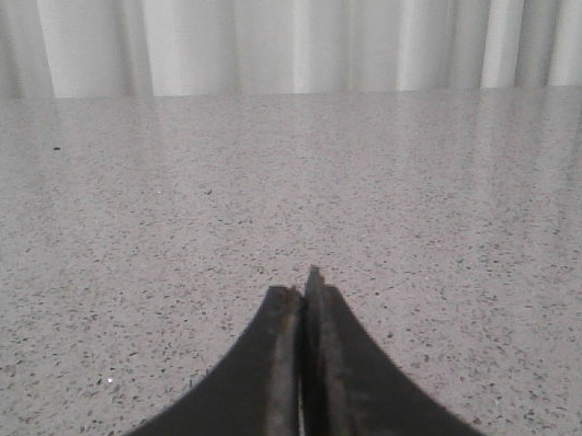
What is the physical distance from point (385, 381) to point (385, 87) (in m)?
0.650

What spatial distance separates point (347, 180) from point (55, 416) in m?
0.261

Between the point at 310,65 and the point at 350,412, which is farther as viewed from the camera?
the point at 310,65

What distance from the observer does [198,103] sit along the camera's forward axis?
0.652 metres

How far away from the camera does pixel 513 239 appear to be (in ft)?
1.032

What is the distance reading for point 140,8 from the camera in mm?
657

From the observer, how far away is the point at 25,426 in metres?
0.204

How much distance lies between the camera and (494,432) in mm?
191

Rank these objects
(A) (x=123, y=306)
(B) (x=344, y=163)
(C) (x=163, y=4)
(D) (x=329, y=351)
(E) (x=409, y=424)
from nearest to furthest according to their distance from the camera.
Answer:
(E) (x=409, y=424), (D) (x=329, y=351), (A) (x=123, y=306), (B) (x=344, y=163), (C) (x=163, y=4)

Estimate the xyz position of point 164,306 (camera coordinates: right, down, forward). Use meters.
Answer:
(-0.062, 0.043, 0.268)

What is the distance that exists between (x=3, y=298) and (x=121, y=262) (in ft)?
0.194

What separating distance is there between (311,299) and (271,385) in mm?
41

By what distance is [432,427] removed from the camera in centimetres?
6.8

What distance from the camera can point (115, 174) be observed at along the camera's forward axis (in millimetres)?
438

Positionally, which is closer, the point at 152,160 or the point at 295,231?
the point at 295,231

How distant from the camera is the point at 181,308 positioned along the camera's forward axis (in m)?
0.265

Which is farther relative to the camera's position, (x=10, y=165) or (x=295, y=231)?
(x=10, y=165)

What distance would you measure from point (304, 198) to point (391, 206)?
62 mm

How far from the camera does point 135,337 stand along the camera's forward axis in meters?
0.247

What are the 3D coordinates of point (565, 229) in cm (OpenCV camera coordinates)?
(16.6, 0.7, 32.3)

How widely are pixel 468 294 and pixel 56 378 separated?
0.190 m

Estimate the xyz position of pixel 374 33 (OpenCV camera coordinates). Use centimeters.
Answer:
(10.5, -23.2, 66.9)

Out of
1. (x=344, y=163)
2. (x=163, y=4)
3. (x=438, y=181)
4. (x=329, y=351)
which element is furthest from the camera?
(x=163, y=4)
